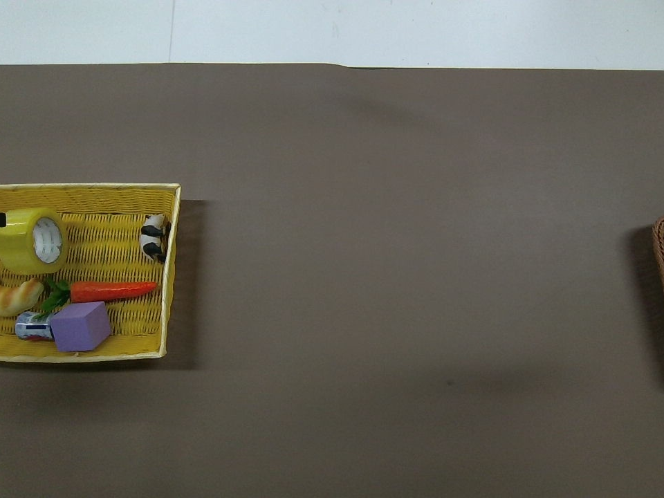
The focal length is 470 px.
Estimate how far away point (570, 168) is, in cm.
90.3
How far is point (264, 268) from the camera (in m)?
0.877
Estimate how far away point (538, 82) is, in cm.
93.2
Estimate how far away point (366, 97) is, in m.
0.909
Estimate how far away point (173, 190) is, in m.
0.836
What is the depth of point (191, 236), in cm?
88.2
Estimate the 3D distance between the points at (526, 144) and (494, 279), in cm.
27.1
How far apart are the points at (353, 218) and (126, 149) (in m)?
0.451
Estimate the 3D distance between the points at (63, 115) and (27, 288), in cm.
33.9
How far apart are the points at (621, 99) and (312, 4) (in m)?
0.642
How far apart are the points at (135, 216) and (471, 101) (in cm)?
67.1
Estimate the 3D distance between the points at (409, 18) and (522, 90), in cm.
27.0
